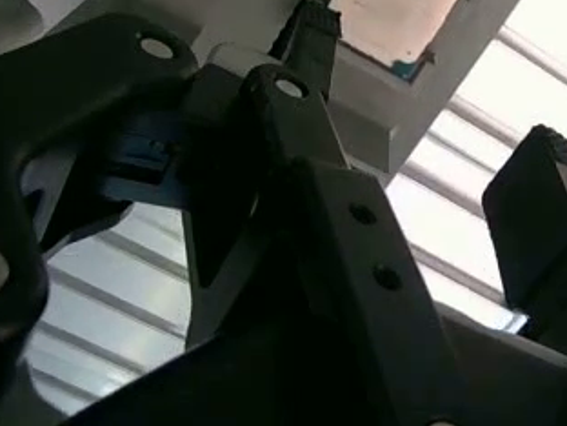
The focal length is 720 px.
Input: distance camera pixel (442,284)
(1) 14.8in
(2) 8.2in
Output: 1
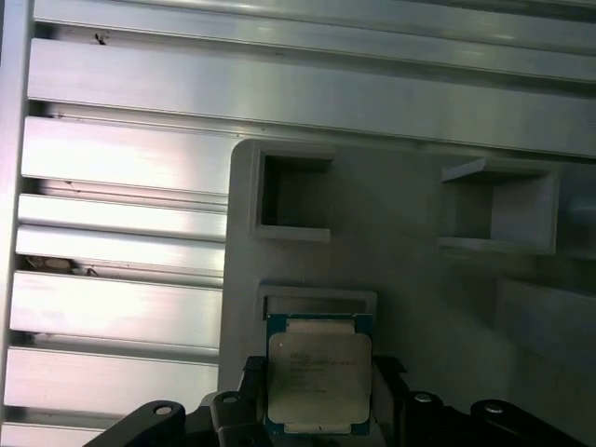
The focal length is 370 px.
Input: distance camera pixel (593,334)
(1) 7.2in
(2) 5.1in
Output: 2
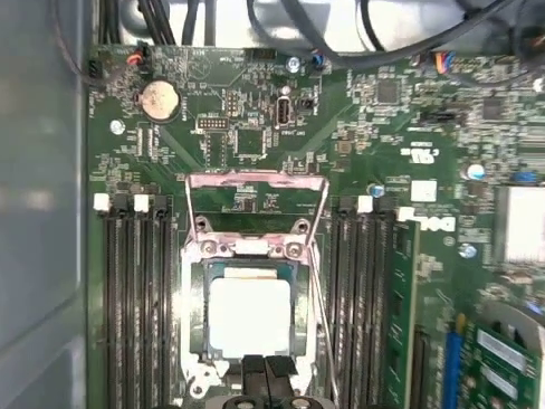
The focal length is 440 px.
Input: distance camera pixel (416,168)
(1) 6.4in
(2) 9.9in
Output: 2
